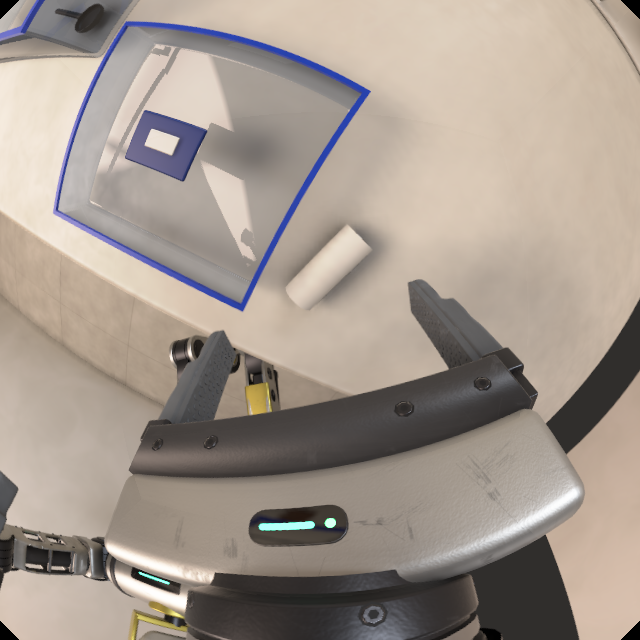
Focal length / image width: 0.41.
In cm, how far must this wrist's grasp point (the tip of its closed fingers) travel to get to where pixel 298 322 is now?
16.2

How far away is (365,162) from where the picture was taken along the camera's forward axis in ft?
0.75

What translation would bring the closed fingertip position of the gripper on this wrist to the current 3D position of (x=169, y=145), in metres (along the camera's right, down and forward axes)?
(-0.118, -0.139, 0.002)

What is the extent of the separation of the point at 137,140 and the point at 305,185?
155 millimetres

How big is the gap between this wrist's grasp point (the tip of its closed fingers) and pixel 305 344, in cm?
18.0

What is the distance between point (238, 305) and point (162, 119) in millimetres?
182

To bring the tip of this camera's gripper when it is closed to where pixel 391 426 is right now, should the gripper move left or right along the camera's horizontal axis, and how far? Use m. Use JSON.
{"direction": "right", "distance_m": 0.018}

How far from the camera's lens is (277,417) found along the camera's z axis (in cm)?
6.5

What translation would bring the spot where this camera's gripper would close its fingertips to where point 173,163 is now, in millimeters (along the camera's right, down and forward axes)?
(-116, -126, 12)

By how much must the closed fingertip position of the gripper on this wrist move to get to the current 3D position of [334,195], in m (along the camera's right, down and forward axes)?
(0.017, -0.125, 0.092)

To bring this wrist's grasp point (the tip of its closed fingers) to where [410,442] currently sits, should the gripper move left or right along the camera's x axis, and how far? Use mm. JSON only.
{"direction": "right", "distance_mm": 21}

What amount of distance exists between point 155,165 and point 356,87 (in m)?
0.17

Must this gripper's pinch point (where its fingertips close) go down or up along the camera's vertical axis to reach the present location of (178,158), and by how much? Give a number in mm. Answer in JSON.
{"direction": "up", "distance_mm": 129}

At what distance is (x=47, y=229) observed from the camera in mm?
224

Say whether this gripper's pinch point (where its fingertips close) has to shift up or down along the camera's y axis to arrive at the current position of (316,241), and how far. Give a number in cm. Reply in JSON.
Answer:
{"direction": "up", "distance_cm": 8.2}

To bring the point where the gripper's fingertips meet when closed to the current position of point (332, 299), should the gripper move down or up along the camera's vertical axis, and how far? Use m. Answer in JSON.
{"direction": "up", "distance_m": 0.024}

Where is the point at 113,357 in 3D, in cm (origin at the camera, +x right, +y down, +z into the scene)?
(-128.9, 23.4, 129.0)

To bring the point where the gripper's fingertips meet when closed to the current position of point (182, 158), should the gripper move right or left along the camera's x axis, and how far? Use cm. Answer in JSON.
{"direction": "left", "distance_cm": 10.7}

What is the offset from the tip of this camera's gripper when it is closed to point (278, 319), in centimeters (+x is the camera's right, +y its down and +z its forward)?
(-4.7, -0.1, 15.8)

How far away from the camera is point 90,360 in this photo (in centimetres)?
130.3
